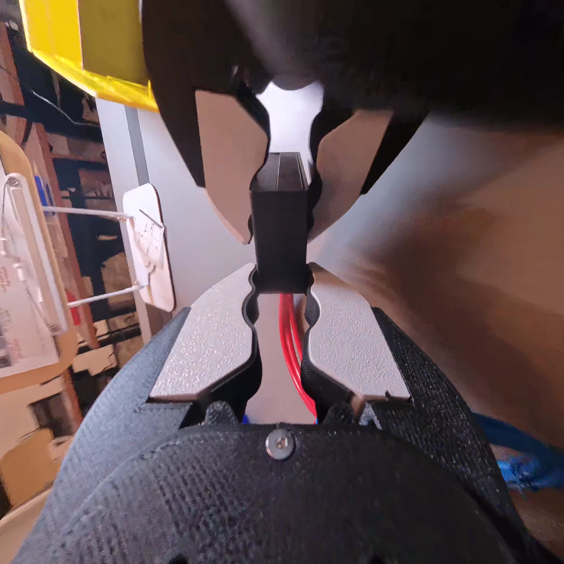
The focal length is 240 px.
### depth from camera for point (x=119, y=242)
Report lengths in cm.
Around 194.0 centimeters.

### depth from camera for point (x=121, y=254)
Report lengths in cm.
Around 299.3 centimeters.

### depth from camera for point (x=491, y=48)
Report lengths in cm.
Around 7.2 centimeters.

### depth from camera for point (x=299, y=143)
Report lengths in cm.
Around 20.3 centimeters.

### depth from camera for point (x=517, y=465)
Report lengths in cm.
Around 14.4 centimeters.

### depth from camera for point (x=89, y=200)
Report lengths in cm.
Around 181.1 centimeters.

